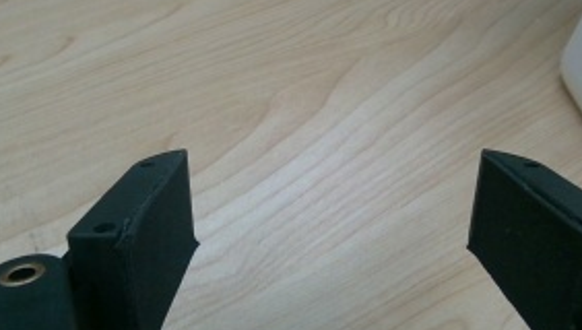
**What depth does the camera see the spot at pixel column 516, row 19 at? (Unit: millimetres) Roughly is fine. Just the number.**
278

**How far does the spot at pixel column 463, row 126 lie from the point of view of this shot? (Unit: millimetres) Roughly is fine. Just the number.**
215

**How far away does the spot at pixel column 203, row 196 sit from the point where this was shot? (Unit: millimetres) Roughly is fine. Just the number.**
182

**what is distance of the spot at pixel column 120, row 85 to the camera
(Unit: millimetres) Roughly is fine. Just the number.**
223

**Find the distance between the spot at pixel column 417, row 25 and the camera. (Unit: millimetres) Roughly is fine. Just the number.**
267

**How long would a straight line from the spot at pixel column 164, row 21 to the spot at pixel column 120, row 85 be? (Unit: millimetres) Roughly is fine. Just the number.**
57

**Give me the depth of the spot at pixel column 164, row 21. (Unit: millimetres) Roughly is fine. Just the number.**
259

